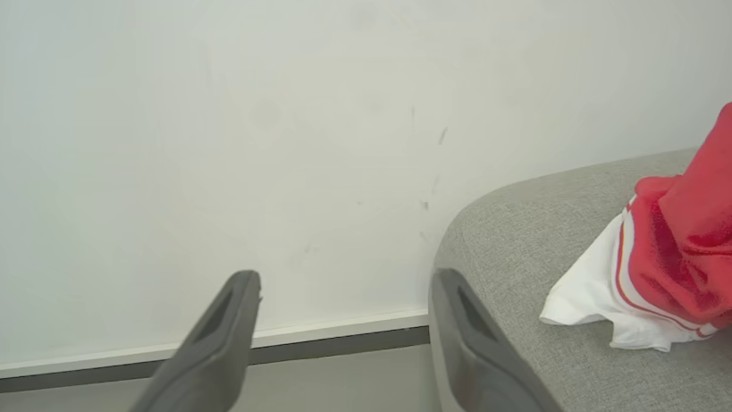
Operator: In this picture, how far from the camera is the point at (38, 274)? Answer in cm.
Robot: 66.4
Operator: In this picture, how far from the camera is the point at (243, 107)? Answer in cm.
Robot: 55.3
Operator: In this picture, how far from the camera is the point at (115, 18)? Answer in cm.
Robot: 51.5
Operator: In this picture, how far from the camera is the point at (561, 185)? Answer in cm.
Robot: 39.3
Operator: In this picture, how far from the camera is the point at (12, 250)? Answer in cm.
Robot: 64.6
